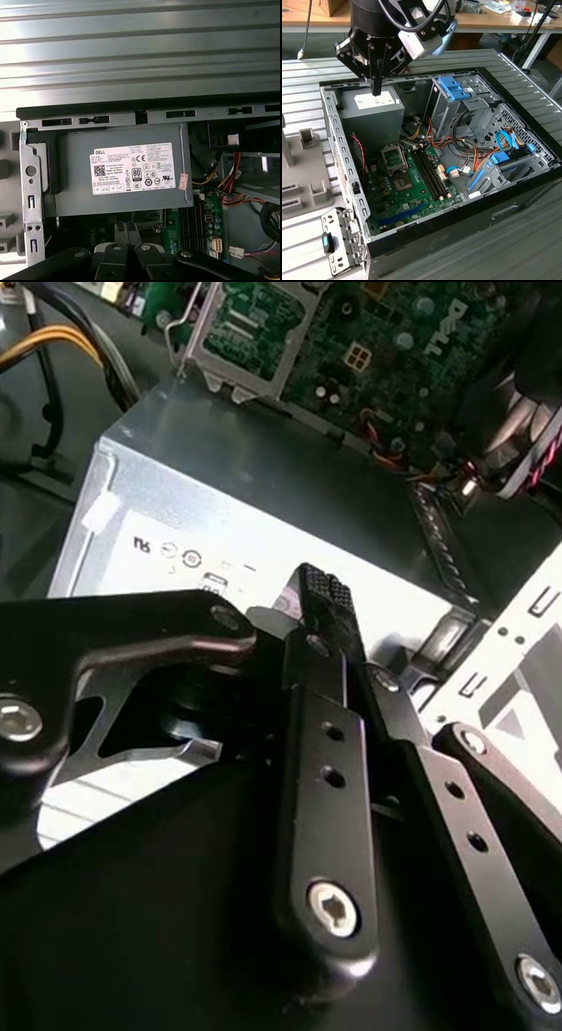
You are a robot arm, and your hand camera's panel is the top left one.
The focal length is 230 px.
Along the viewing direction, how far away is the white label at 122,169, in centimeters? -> Approximately 21.5 centimeters.
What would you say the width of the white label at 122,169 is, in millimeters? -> Around 42 millimeters, I'd say.
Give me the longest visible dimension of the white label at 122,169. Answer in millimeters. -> Maybe 77 millimeters.
